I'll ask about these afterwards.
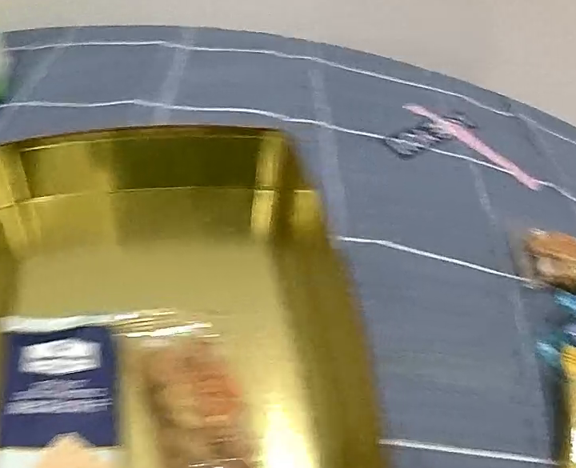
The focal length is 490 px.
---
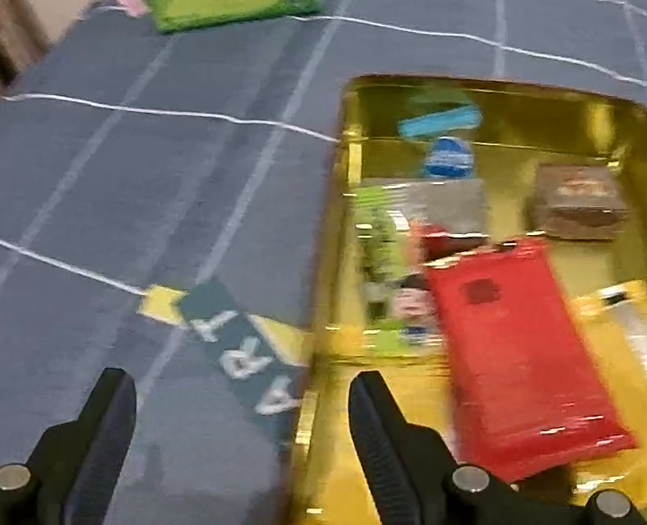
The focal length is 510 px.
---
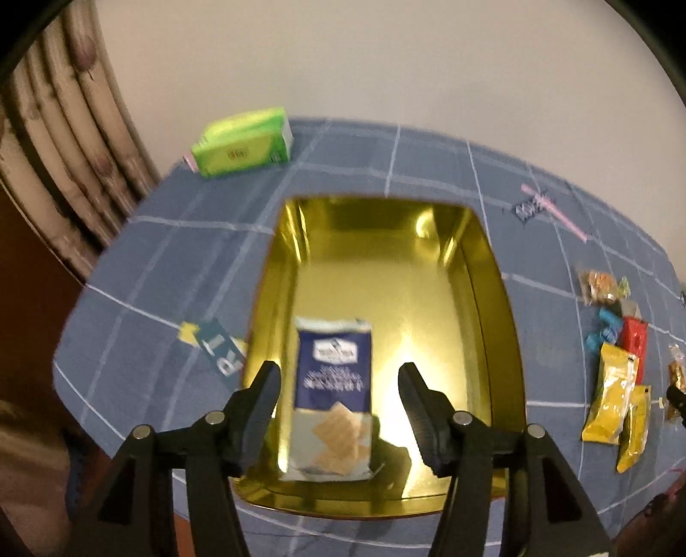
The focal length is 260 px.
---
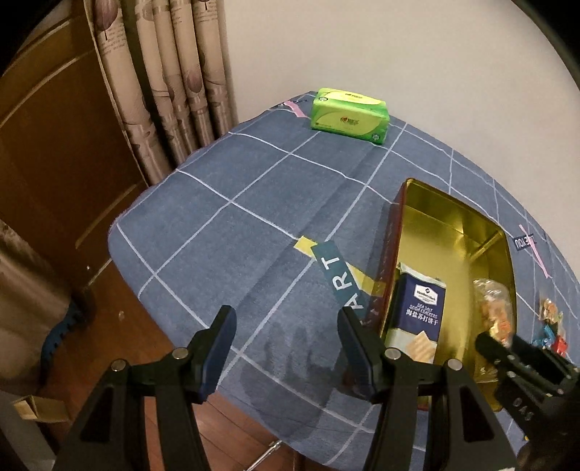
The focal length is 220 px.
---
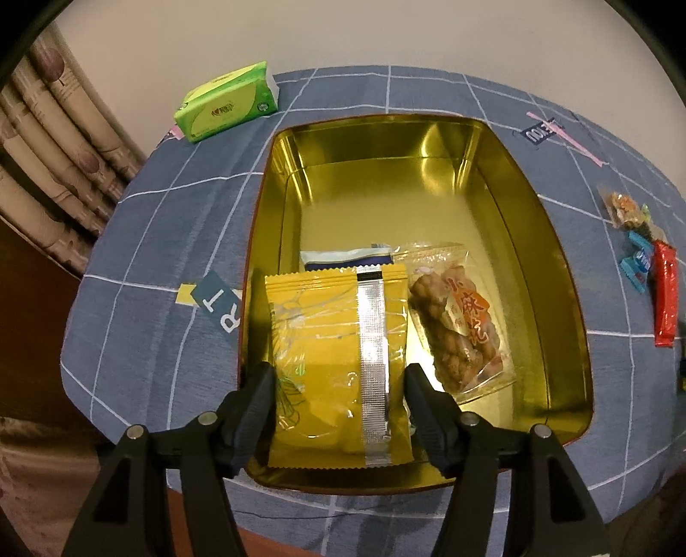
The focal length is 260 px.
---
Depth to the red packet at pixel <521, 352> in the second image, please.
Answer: 17.6 centimetres
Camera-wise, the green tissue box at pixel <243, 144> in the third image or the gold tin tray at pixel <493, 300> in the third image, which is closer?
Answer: the gold tin tray
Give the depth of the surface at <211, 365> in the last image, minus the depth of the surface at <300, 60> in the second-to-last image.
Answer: -27.8 centimetres
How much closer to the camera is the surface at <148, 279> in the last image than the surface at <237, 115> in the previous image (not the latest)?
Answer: 53.7 centimetres
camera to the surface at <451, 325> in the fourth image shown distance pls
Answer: 18.4 centimetres
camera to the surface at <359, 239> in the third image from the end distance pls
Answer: 25.5 centimetres
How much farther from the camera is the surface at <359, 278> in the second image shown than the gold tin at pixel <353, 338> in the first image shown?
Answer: 3.5 centimetres
